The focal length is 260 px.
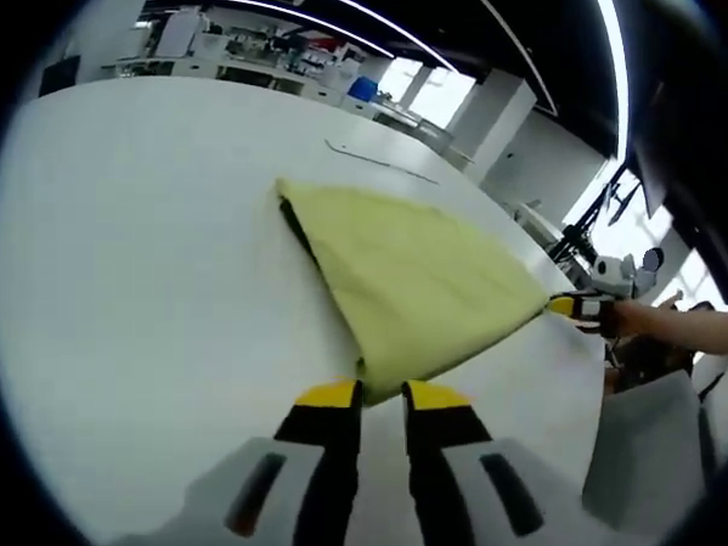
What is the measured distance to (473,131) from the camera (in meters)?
3.629

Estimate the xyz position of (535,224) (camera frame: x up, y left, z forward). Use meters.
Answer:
(0.441, -1.526, 1.895)

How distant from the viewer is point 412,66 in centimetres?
524.4

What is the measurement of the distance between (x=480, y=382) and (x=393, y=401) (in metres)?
0.083

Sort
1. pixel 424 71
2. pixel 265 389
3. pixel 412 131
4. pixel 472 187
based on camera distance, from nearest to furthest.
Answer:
pixel 265 389
pixel 472 187
pixel 412 131
pixel 424 71

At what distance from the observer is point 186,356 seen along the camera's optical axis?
9.6 centimetres

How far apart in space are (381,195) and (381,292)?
19.0cm

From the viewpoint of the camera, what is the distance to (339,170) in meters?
0.342

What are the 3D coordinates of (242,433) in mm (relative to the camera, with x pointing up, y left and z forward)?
(-69, 54, 86)

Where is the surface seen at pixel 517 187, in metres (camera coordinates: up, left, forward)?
(1.677, -2.964, 4.163)

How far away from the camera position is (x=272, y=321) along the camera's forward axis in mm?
135

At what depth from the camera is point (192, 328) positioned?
108 mm

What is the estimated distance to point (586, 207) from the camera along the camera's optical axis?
3.146m

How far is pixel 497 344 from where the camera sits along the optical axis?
0.212 m

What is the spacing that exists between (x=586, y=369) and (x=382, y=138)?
779 mm

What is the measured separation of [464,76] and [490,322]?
257.42 inches

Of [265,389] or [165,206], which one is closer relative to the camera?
[265,389]

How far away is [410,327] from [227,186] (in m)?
0.198

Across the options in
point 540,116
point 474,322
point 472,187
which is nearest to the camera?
point 474,322

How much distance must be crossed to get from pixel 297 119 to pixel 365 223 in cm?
40.2

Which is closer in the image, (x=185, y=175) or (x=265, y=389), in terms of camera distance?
(x=265, y=389)

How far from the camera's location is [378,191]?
346 millimetres

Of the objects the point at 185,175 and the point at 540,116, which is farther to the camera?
the point at 540,116
